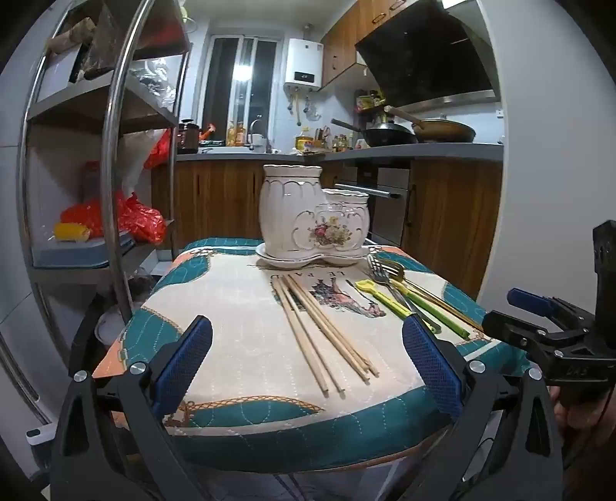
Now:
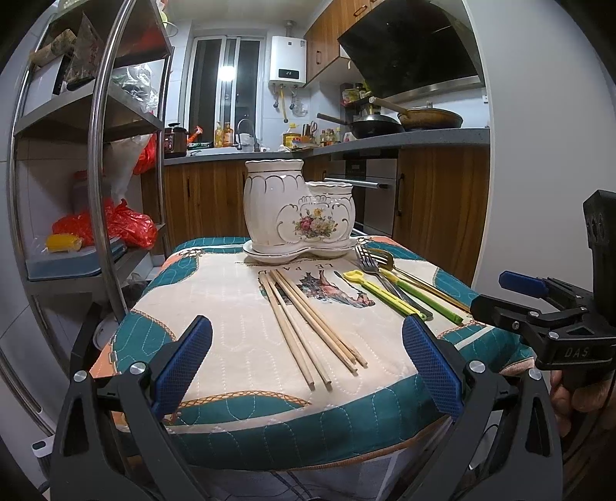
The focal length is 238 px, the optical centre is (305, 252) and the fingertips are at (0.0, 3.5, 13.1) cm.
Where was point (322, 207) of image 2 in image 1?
[338, 215]
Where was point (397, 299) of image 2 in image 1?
[408, 311]
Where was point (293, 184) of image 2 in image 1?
[311, 191]
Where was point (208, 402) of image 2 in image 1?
[222, 406]
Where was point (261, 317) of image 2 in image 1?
[276, 322]
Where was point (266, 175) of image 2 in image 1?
[285, 180]
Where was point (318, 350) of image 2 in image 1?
[332, 358]
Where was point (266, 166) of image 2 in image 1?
[285, 171]
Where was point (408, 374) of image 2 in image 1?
[417, 384]
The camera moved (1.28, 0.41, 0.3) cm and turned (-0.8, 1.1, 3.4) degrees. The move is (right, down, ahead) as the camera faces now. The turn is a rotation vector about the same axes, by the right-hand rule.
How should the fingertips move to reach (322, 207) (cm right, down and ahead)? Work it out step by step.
In image 1: (338, 215)
Lens distortion: small
Corrected for the turn = (338, 215) rotated by (0.8, -1.1, -3.4) degrees = (331, 210)
Parallax in x = 331 - 322 = 9 px, too small to triangulate
Depth ≈ 33.7 cm
Right of the camera ≈ 2.5 cm
Down from the camera ≈ -6.5 cm
From the fingertips = (right, down, depth) - fingertips = (2.5, -6.5, 33.7) - (0.0, 3.5, 13.1) = (2.5, -10.0, 20.6) cm
Between the fingers? no
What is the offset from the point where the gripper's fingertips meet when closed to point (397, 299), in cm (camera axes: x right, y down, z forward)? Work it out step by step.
In image 1: (408, 311)
Lens distortion: small
Corrected for the turn = (408, 311) rotated by (0.8, -1.1, -3.4) degrees = (405, 301)
Parallax in x = 405 - 397 = 8 px, too small to triangulate
Depth ≈ 23.9 cm
Right of the camera ≈ 10.0 cm
Down from the camera ≈ 5.0 cm
From the fingertips = (right, down, depth) - fingertips = (10.0, 5.0, 23.9) - (0.0, 3.5, 13.1) = (10.0, 1.5, 10.8) cm
Between the fingers? no
